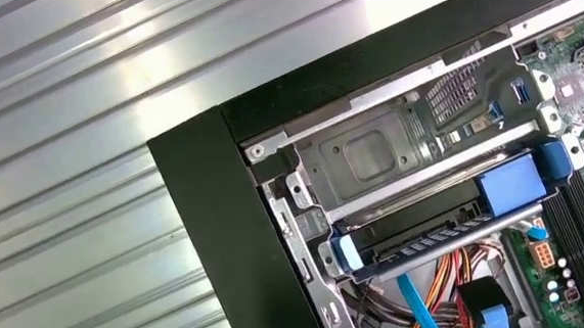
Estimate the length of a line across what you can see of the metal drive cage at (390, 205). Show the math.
Physical size ≈ 13.6 cm
Edges: (290, 251), (560, 128)
Size in pixels = sqrt((560 - 290)^2 + (251 - 128)^2) = 297 px
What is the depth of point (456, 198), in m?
0.19
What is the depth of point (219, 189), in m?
0.17
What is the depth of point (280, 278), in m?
0.17
